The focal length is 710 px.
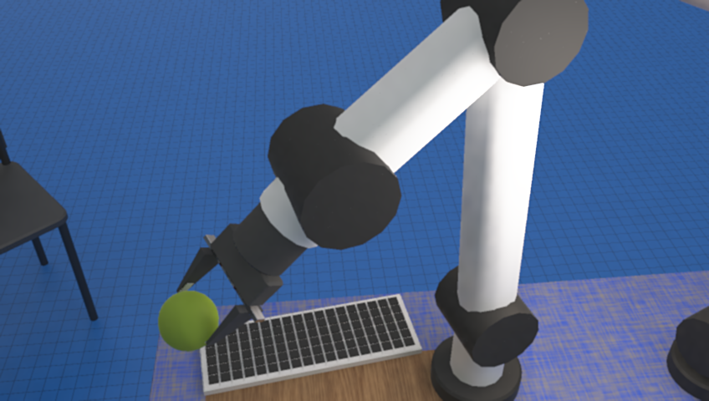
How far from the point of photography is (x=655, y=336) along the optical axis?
1210mm

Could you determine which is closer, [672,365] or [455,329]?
[455,329]

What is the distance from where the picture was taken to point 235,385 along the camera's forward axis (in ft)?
3.672

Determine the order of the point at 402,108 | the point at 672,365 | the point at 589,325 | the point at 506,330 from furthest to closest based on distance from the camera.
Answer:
the point at 589,325
the point at 672,365
the point at 506,330
the point at 402,108

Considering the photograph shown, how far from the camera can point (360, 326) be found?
120.8 cm

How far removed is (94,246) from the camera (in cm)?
272.3

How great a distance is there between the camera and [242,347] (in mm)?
1173

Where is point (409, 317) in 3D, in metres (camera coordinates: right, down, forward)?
(0.095, 0.203, 1.228)

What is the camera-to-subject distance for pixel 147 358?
2.299m

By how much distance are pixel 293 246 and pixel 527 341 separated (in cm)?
44.4

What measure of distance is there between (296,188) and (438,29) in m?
0.222

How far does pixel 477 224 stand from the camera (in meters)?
0.891

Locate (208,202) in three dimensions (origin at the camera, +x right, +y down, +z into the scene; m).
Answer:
(-0.603, 0.009, 2.933)

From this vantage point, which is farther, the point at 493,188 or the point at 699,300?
the point at 699,300

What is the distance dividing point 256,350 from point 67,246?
4.197 feet

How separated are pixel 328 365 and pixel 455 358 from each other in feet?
0.680

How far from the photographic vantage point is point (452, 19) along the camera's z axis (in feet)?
2.386
